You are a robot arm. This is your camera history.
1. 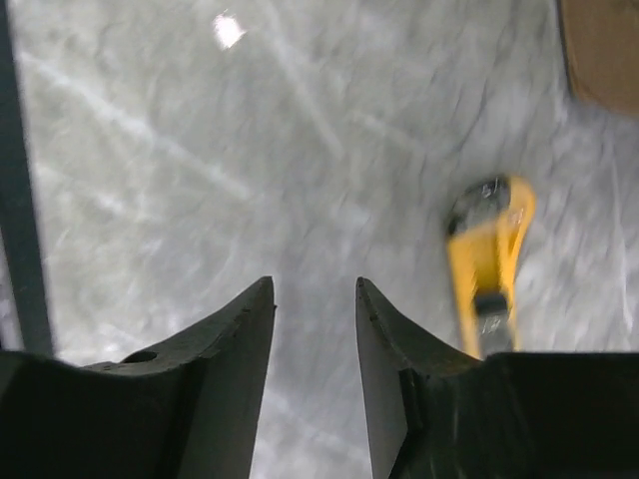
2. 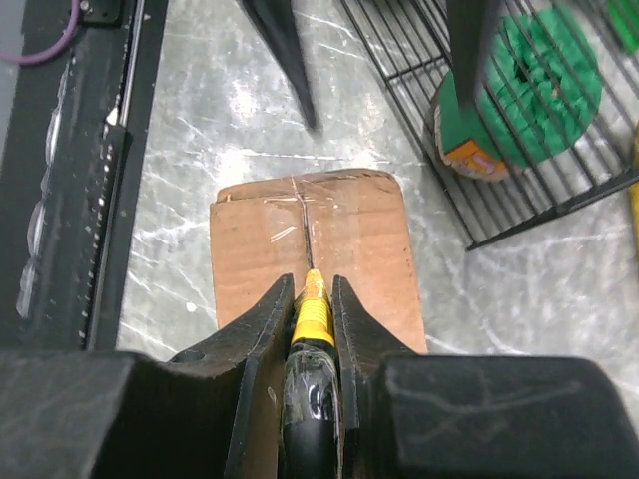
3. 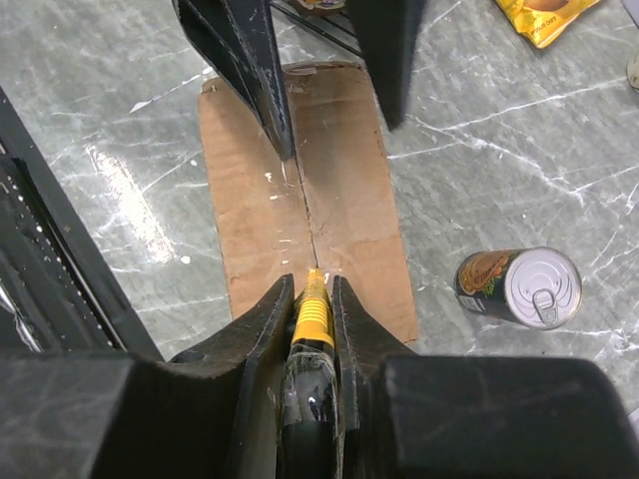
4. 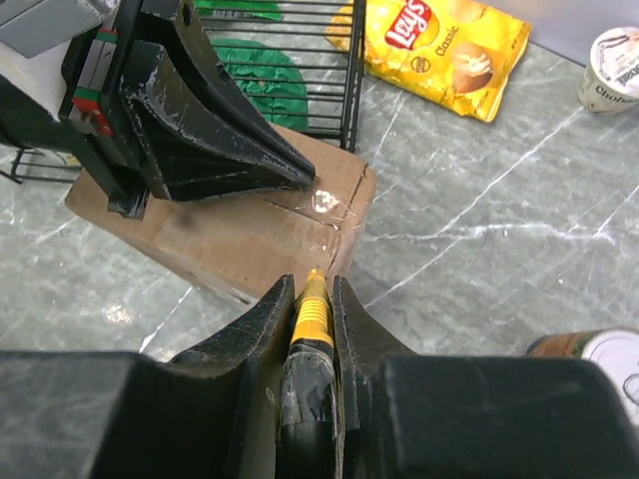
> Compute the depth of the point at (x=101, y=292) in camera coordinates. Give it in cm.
45.1 cm
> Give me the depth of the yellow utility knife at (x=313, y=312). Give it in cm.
11.0 cm
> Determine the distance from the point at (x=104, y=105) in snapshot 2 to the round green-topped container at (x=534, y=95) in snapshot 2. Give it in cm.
44.5 cm
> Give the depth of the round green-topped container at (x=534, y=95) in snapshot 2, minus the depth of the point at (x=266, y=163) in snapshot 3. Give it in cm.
8.9 cm
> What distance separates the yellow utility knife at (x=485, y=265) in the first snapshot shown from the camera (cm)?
15.9 cm
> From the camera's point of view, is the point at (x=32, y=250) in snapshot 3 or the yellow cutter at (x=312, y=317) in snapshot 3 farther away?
The point at (x=32, y=250) in snapshot 3
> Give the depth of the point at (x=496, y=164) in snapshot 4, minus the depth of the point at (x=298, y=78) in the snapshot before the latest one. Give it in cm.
24.9 cm
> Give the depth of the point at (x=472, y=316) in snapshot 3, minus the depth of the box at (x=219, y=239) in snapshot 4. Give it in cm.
22.0 cm
